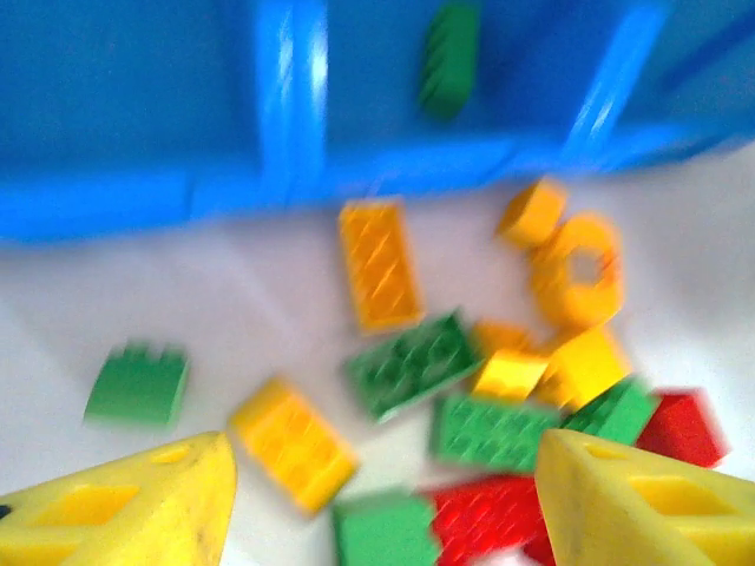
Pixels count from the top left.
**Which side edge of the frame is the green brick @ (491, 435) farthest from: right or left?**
left

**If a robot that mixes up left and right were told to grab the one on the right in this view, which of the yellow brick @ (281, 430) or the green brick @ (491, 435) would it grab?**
the yellow brick

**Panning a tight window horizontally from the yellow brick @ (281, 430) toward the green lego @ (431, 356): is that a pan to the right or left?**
right

